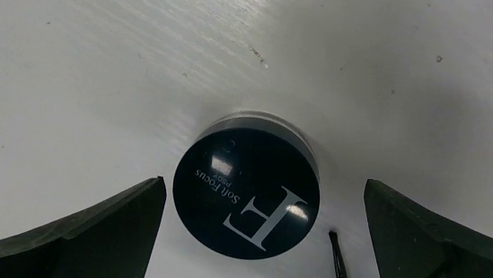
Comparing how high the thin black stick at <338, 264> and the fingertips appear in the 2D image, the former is lower.
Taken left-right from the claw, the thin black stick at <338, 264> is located 1.5 inches to the right.
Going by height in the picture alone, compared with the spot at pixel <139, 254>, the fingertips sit higher.
